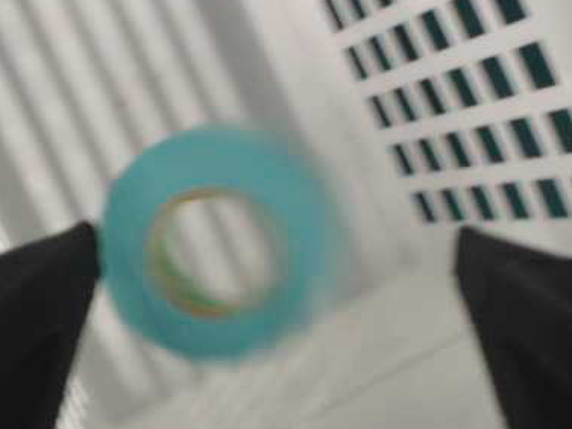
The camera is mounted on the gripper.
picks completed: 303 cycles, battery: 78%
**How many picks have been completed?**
303 pick cycles have been completed.

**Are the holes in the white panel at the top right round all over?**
No, they're rectangular slots.

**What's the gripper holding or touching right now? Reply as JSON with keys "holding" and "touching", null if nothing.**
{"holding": null, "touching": null}

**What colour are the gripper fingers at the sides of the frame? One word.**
Black

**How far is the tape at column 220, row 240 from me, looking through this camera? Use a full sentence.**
The distance between the camera and the tape at column 220, row 240 comes out to 30.1 cm.

